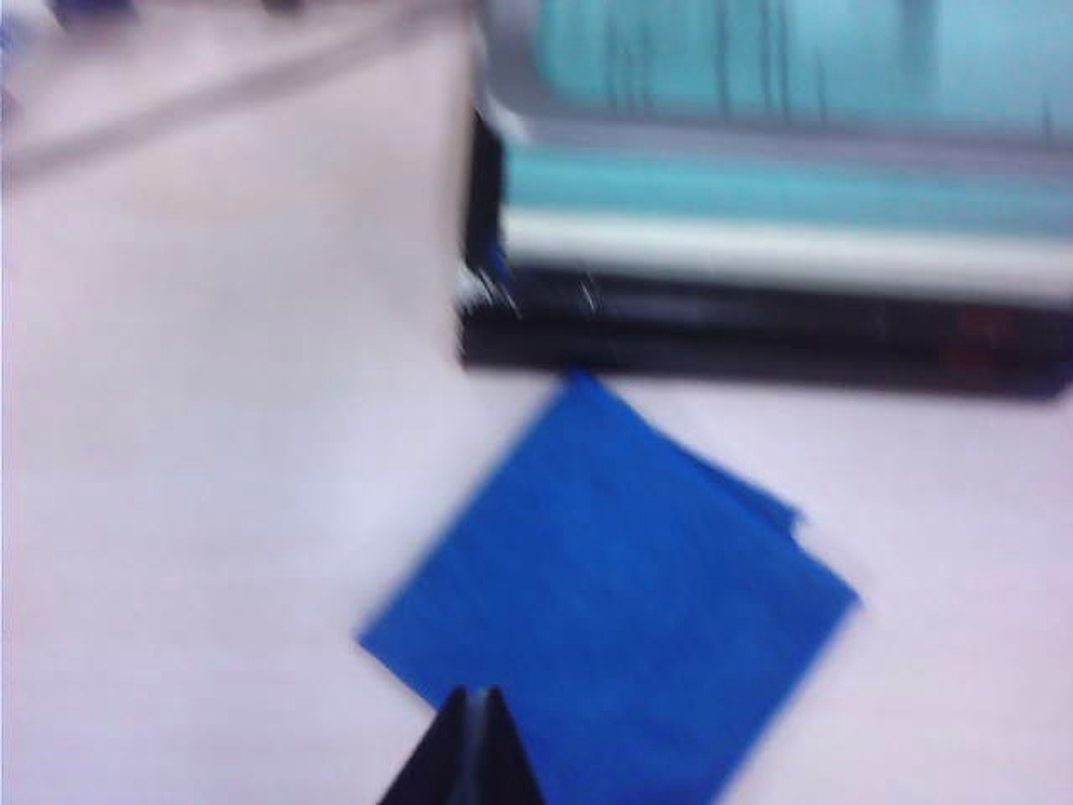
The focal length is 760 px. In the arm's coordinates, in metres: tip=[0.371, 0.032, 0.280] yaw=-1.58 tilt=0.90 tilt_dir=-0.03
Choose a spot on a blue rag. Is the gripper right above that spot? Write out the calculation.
Blue rag: pixel (642, 604)
Where the gripper would land: (509, 684)
Offset right in the image: about 0.057 m
Offset up in the image: about 0.034 m
Image right, in the arm's axes = (cos(yaw), sin(yaw)) = (cos(-1.58), sin(-1.58)) = (-0.009, -1.000)
Image up, in the arm's axes = (-sin(yaw), cos(yaw)) = (1.000, -0.009)
Move = offset right * image right + offset up * image up = 0.057 * (-0.009, -1.000) + 0.034 * (1.000, -0.009) = (0.033, -0.057) m
Target = tip + move = (0.371, 0.032) + (0.033, -0.057) = (0.404, -0.025) m
Length of the move = sqrt(0.033^2 + (-0.057)^2) = 0.066 m
Lined up (within 0.02 m)? 0.066 >= 0.02, so no
